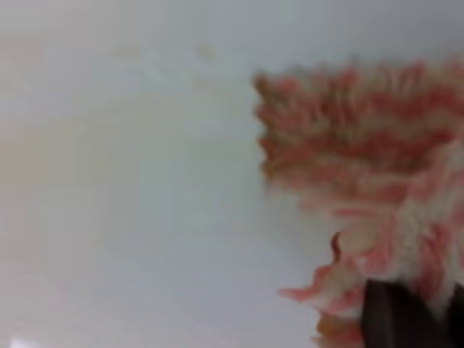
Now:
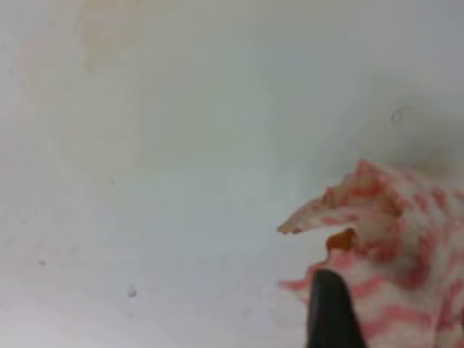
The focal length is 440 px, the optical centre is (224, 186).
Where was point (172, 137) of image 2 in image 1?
out of view
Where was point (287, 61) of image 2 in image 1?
[113, 313]
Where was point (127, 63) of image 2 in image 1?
out of view
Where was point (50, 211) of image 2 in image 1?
out of view
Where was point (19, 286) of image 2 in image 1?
out of view
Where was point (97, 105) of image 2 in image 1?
out of view
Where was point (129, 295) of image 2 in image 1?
out of view
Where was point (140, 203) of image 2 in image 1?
out of view
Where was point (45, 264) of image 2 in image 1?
out of view
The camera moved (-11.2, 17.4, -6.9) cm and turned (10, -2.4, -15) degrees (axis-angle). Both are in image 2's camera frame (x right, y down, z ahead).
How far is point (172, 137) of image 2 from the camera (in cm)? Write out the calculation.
Same point in image 1: out of view, so can't triangulate
Estimated depth: about 31.0 cm
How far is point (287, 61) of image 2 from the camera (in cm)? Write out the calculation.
Same point in image 1: (113, 313)
Lens distortion: small
With the camera's turn undone = (113, 313) rotated by (-10, 2.4, 15) degrees = (85, 365)
Parallax in y = 365 - 61 = 304 px
Pixels from centre = 365 - 186 = 179 px
Depth = (focal length * move down - pixels from centre * move ahead) / parallax = (440 * 17.4 - 179 * (-6.9)) / 304 = (7656 - (-1235.1)) / 304 = 8891.1 / 304 = 29.2 cm
